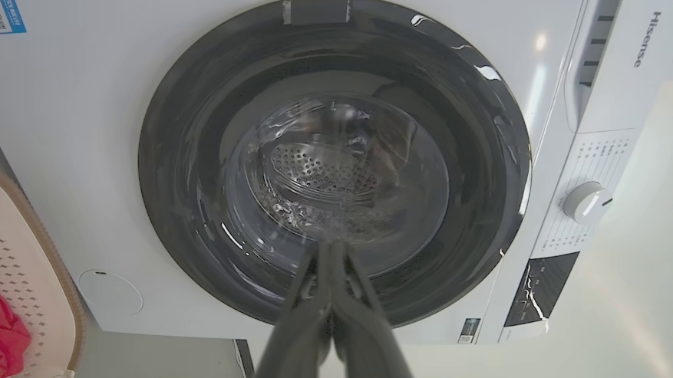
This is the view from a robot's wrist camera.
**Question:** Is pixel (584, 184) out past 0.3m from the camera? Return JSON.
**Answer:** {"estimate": true}

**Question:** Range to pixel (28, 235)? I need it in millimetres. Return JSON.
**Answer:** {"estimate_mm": 426}

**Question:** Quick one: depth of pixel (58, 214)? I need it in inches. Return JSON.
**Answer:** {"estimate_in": 21.8}

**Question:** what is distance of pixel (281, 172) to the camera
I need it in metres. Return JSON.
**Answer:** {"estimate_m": 0.526}

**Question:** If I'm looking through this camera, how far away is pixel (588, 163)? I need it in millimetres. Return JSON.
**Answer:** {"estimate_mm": 467}

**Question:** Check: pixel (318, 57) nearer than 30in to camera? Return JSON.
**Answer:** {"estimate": true}

